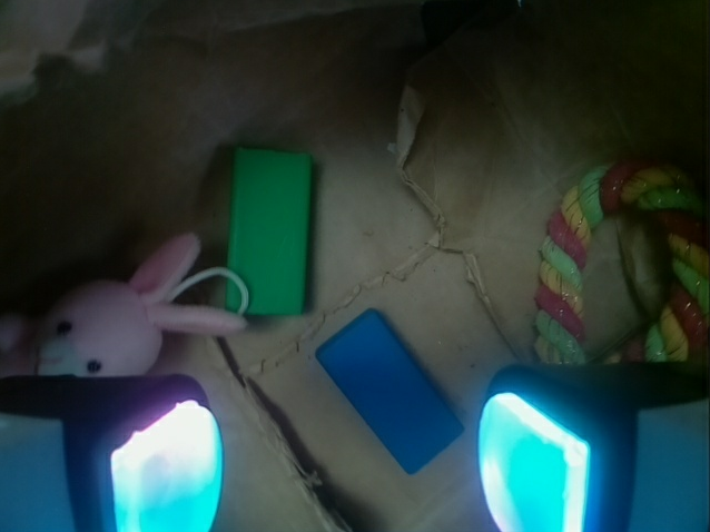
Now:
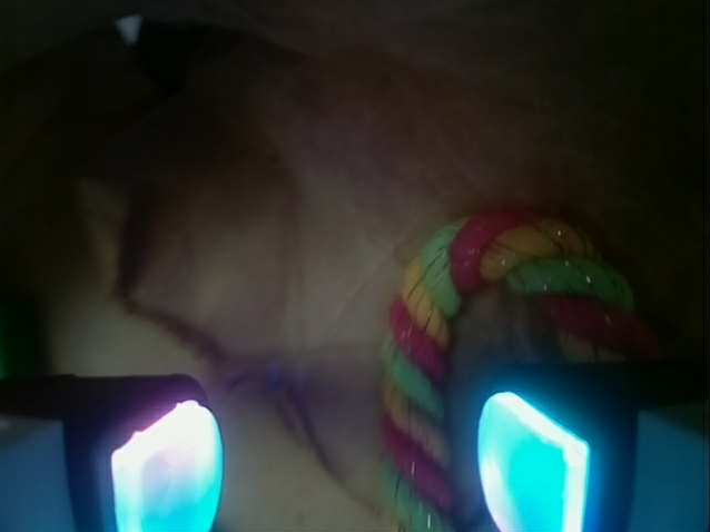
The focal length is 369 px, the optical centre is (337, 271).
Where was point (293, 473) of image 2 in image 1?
[464, 312]
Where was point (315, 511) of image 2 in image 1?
[473, 340]
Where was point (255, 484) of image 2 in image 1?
[439, 314]
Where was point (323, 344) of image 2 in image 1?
[500, 234]
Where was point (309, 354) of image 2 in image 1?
[490, 238]
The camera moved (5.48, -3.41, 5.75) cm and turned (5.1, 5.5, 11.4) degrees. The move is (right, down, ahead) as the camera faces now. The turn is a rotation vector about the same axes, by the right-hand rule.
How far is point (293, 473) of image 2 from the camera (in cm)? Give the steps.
Same point in image 1: (464, 312)
Lens distortion: small
With the camera's turn undone = (464, 312) rotated by (-5.1, -5.5, -11.4) degrees = (436, 322)
Disparity in y = 322 - 473 = -151 px
Pixels from centre = 322 - 271 = 51 px
Depth = (focal length * move down - pixels from centre * move ahead) / disparity = (369 * (-3.41) - 51 * 5.75) / (-151) = (-1258.29 - 293.25) / (-151) = -1551.54 / (-151) = 10.3 cm
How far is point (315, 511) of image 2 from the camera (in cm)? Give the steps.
Same point in image 1: (473, 340)
Lens distortion: too large to triangulate
Estimated depth ~ 9.9 cm
